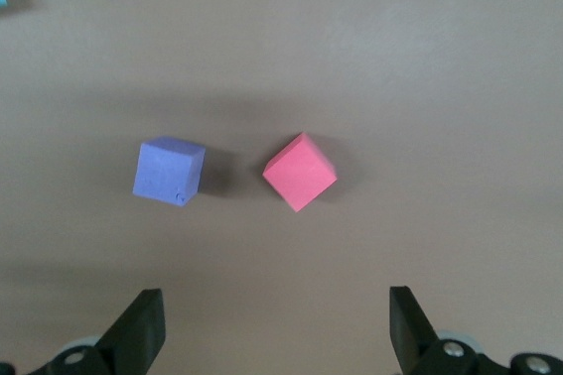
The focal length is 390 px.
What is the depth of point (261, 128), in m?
0.48
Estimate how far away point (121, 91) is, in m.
0.47
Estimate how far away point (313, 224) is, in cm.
50.1
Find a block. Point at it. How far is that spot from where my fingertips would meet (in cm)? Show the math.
Where the fingertips would meet: at (277, 292), depth ≈ 16.4 cm
Block: at (299, 173), depth ≈ 42.7 cm
Forward = object depth − fingertip depth = 42.7 − 16.4 = 26.3 cm
Right of the fingertips ≈ 0.6 cm
Down from the fingertips ≈ -3.7 cm
Distance = √(forward² + right² + down²) = √(26.3² + 0.6² + (-3.7)²) = 26.6 cm
